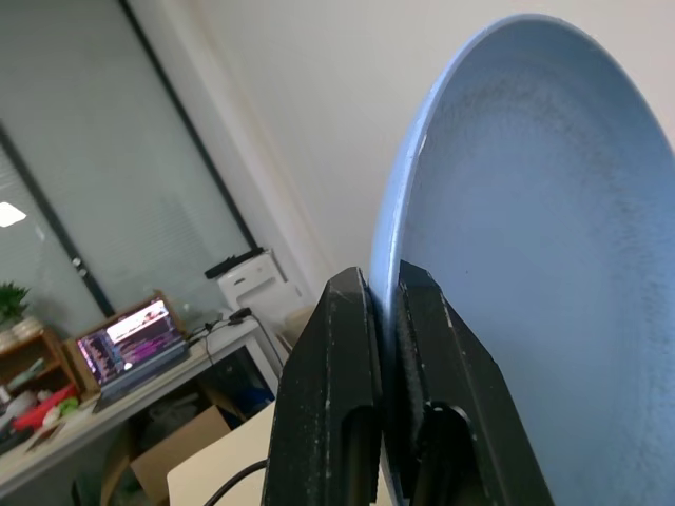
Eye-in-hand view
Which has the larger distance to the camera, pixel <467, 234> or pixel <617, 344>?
pixel <617, 344>
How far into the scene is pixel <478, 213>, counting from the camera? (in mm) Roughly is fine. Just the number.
134
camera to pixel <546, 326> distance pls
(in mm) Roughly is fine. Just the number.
150
